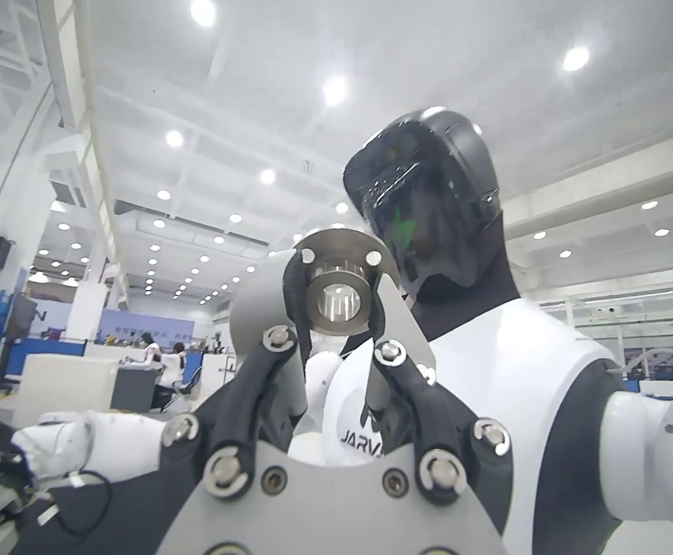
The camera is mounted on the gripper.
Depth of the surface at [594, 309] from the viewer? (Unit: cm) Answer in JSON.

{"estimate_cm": 696.2}

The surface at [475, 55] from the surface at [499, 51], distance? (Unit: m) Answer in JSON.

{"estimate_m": 0.317}

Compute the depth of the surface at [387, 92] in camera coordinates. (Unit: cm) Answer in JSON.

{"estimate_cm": 451.9}

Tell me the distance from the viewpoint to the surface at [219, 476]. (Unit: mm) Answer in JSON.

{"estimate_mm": 57}

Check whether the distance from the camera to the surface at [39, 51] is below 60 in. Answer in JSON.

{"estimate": false}

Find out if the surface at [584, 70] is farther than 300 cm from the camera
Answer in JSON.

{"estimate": true}

